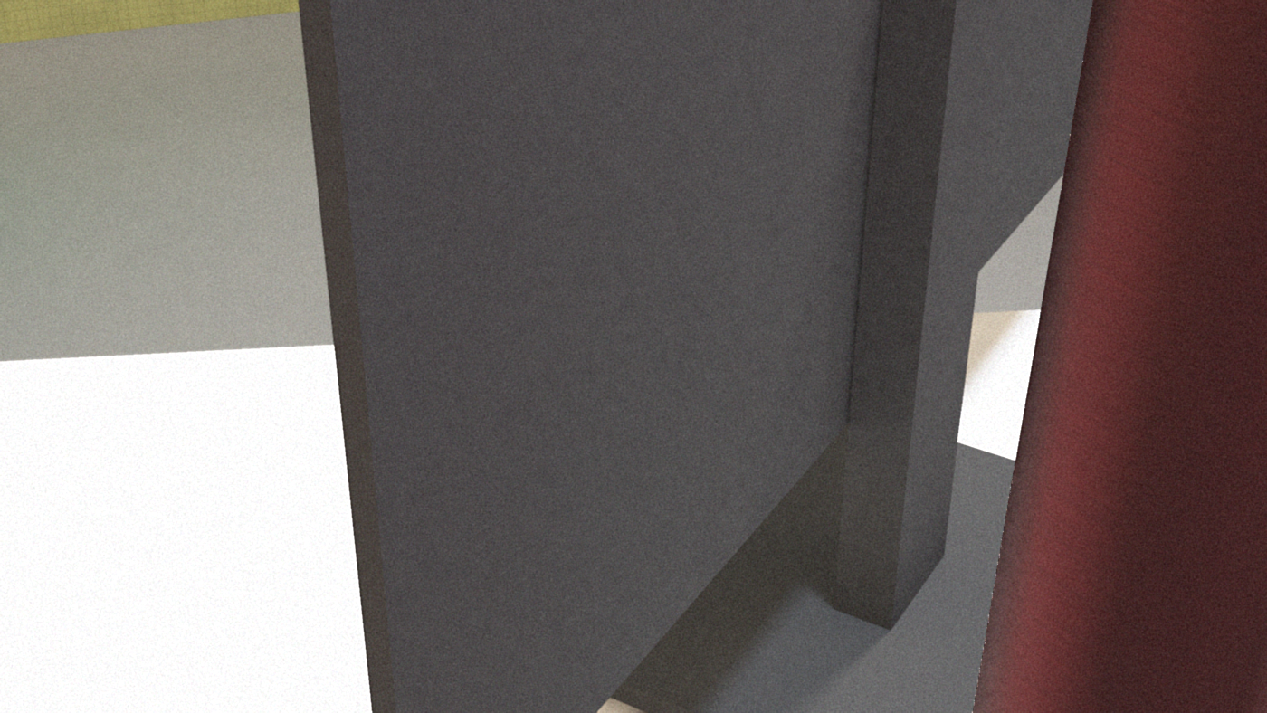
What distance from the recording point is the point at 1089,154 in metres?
0.202

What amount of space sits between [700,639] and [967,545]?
0.424 feet

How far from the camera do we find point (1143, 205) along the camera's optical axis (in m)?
0.195

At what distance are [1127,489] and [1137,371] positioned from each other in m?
0.016

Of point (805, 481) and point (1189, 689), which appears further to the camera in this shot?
point (805, 481)

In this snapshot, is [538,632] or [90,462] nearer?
[538,632]

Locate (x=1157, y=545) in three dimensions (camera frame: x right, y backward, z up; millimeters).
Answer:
(62, -213, -22)

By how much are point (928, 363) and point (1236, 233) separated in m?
0.473

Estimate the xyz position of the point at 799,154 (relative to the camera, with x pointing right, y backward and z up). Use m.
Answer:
(0.052, -0.567, 0.064)

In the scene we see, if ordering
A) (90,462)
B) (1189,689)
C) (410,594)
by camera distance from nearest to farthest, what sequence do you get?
(1189,689)
(410,594)
(90,462)

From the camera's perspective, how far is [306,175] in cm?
273.2

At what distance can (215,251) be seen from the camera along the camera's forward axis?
253.3 centimetres

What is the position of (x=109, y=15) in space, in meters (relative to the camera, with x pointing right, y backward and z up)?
(-0.924, -3.186, 0.601)

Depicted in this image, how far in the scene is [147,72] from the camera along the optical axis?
3.051 metres

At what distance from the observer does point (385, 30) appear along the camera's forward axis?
14.25 inches

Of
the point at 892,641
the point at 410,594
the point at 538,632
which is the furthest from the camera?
the point at 892,641

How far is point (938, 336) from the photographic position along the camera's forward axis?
0.661m

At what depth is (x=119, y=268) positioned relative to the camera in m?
2.492

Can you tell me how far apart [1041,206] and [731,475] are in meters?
2.150

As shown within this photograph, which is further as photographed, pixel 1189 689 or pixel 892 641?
pixel 892 641

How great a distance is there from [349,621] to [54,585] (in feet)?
0.421

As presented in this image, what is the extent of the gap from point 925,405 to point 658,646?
0.143 m

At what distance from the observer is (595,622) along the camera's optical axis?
53.1 cm
